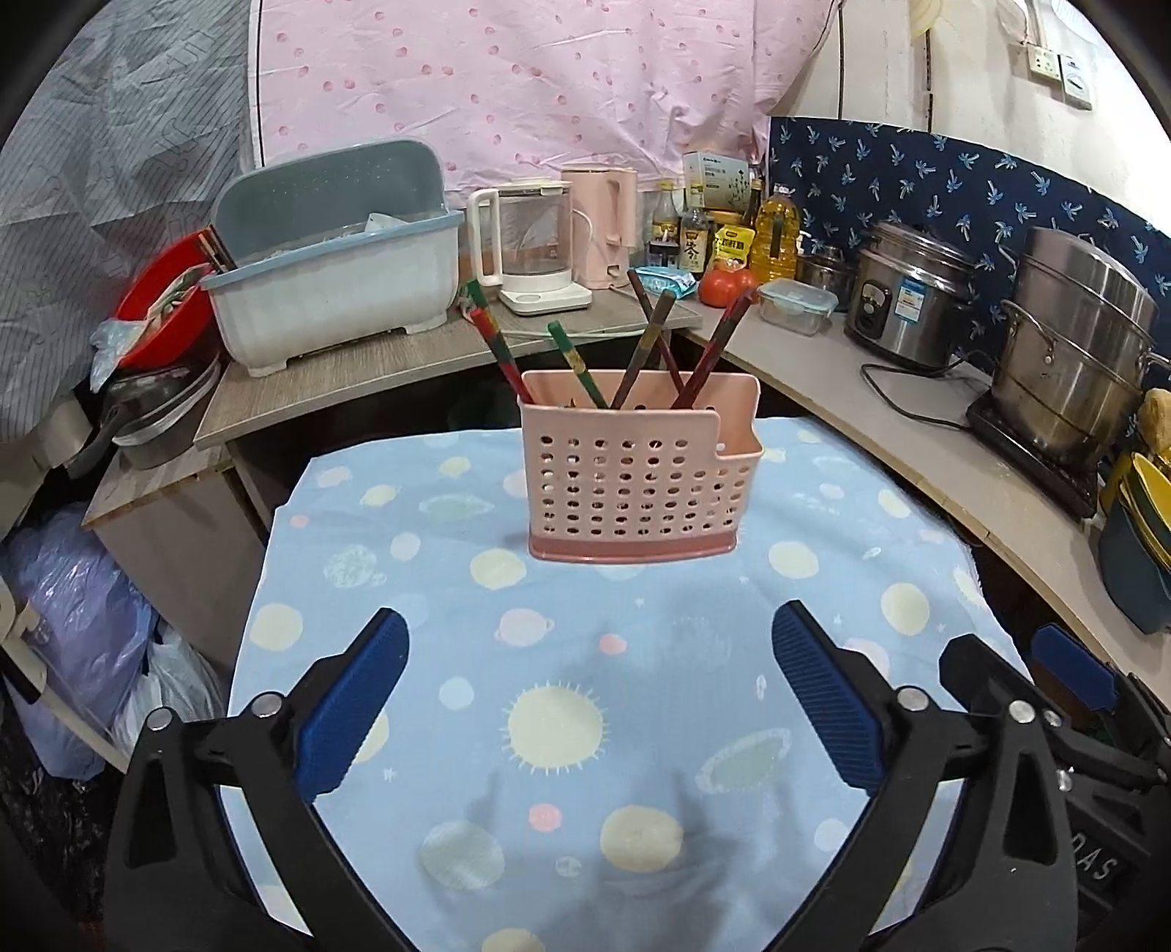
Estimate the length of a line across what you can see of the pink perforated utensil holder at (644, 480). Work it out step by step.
True span ≈ 17.7 cm
Edges: (525, 467), (755, 467)
Span in the image = 755 - 525 = 230 px
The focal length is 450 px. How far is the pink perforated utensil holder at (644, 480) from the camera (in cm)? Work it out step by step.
Distance = focal length · true span / span in the image = 450 · 17.7 / 230 = 34.6 cm
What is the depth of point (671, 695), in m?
0.279
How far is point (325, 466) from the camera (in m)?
0.478
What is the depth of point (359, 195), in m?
0.608
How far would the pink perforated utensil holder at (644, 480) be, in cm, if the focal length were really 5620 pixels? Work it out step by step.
Distance = focal length · true span / span in the image = 5620 · 17.7 / 230 = 432.5 cm
